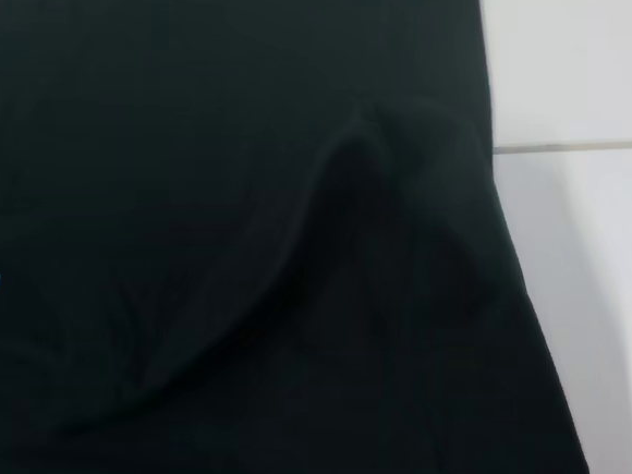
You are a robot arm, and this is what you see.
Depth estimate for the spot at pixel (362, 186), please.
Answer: roughly 29.7 centimeters
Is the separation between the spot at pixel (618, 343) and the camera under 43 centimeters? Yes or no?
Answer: yes
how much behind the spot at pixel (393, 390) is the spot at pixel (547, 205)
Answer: roughly 3.6 centimeters
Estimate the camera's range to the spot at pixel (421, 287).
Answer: roughly 26.5 centimeters
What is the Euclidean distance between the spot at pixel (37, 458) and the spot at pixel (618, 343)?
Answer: roughly 22.2 centimeters
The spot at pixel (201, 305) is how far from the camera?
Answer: roughly 28.1 centimeters
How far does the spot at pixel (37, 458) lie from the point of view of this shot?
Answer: roughly 25.8 centimeters
